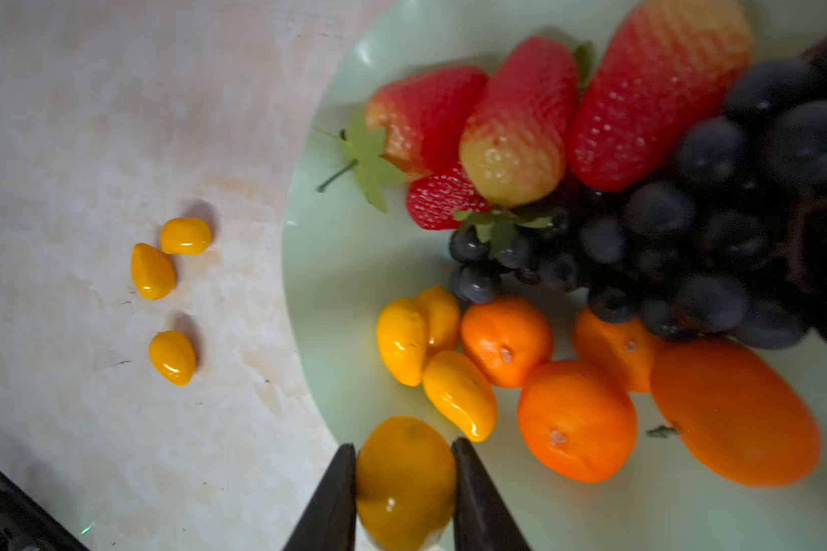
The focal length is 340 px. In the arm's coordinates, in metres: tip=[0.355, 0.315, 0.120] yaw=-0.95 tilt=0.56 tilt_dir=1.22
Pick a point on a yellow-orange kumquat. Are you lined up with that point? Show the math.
Yellow-orange kumquat: at (405, 483)
Where the gripper would land: (400, 459)
Gap right in the picture ≈ 0.005 m
Gap up in the picture ≈ 0.002 m
Picture right, in the arm's axes = (cos(yaw), sin(yaw)) = (cos(-0.95), sin(-0.95)) = (0.582, -0.813)
Picture up, in the arm's axes = (-sin(yaw), cos(yaw)) = (0.813, 0.582)
Move = gap right × picture right + gap up × picture up = 0.005 × (0.582, -0.813) + 0.002 × (0.813, 0.582) = (0.005, -0.003) m
Goal = tip + move = (0.355, 0.315) + (0.005, -0.003) = (0.360, 0.312) m
Length of the move = √(0.005² + (-0.003)²) = 0.006 m
Lined up (within 0.02 m)? 0.006 < 0.02, so yes
